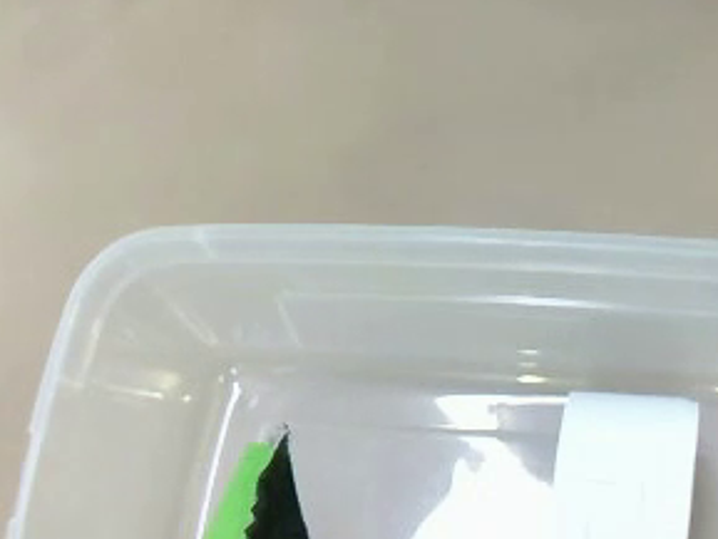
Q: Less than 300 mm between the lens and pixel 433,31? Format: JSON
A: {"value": false}
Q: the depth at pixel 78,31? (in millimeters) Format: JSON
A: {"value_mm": 559}
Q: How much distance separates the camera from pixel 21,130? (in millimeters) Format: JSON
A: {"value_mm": 535}
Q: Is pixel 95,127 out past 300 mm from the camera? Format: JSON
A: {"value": true}
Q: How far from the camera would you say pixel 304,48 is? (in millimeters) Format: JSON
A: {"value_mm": 497}
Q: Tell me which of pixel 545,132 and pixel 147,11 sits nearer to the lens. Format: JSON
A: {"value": "pixel 545,132"}
